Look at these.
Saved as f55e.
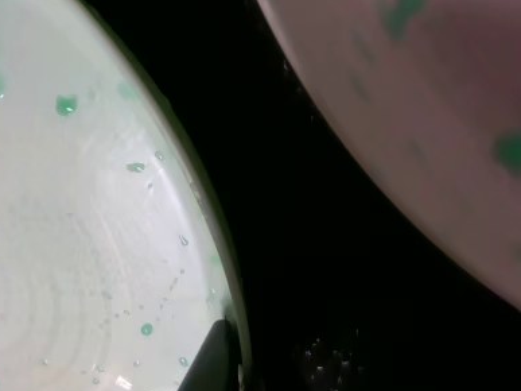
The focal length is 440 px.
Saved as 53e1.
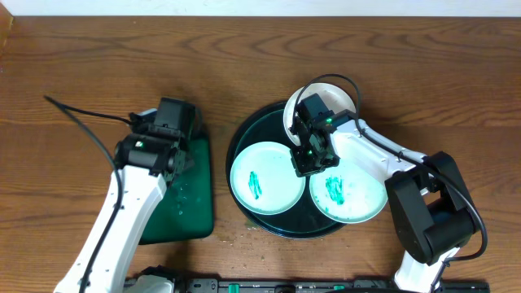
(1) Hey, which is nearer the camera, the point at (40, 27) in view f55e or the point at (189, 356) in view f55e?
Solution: That would be the point at (40, 27) in view f55e.
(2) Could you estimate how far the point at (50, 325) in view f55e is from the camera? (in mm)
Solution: About 106 millimetres.
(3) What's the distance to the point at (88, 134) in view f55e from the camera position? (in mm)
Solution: That's 84 millimetres.
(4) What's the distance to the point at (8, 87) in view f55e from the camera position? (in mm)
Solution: I'd say 83 millimetres.
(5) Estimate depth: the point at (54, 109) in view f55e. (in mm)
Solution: Its depth is about 83 millimetres.
